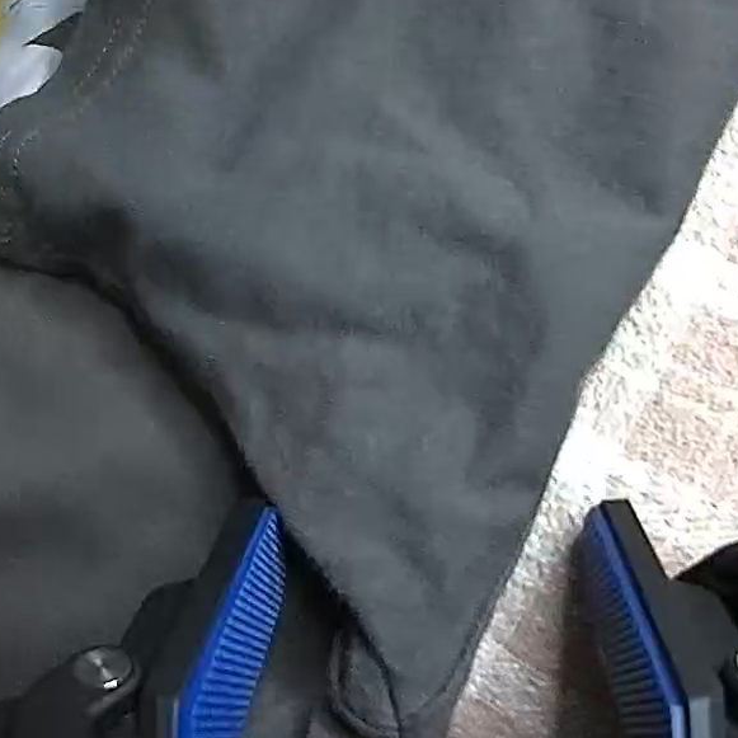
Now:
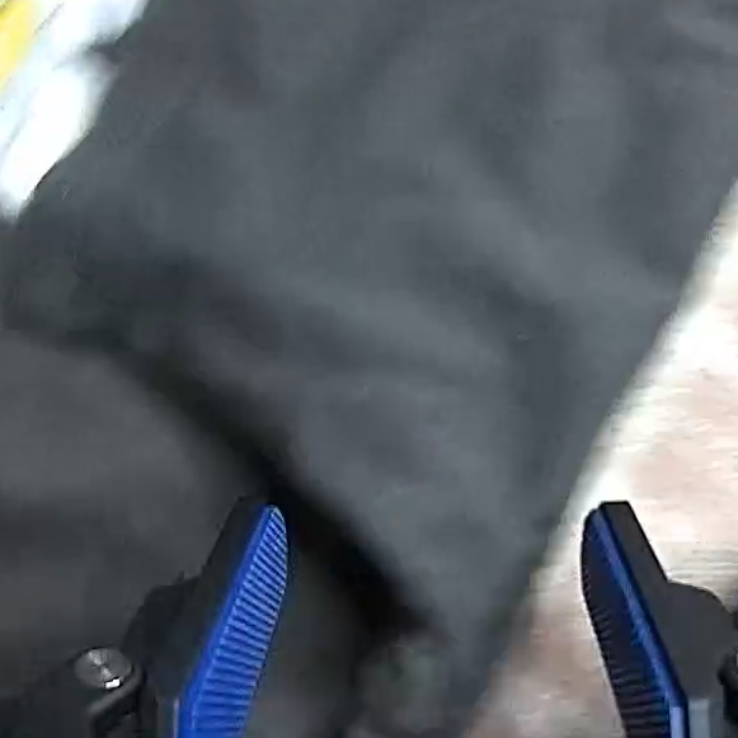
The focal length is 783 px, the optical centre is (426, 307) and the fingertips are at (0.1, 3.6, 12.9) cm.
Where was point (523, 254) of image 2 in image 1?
[493, 198]
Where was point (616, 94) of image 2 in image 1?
[593, 22]
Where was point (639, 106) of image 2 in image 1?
[619, 32]
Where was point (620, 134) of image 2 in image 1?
[599, 63]
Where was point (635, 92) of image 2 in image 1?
[614, 18]
